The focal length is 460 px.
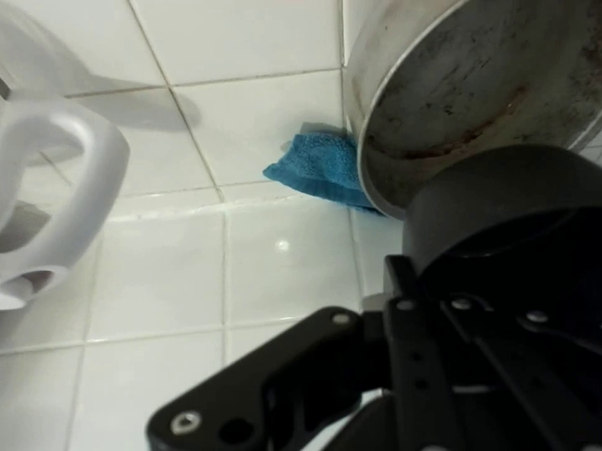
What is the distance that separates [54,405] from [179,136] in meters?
0.224

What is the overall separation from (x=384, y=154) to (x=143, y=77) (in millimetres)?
165

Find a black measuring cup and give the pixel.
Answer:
(541, 190)

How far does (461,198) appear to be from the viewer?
154 millimetres

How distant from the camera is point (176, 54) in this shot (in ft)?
0.924

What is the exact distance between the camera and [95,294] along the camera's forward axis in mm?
401

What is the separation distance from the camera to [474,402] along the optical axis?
0.295 feet

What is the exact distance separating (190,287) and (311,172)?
14.3 centimetres

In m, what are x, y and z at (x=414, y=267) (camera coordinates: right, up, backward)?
(0.038, -0.014, -0.152)

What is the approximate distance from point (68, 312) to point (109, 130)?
7.82 inches

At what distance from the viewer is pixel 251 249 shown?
0.402 meters

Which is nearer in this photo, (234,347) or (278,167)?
(278,167)

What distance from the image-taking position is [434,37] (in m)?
0.260

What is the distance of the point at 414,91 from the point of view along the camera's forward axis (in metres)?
0.288

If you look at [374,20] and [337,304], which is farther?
[337,304]

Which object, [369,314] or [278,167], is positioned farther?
[278,167]

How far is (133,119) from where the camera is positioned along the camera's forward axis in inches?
12.92

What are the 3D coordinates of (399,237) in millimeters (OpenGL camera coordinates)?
(85, -10, -391)
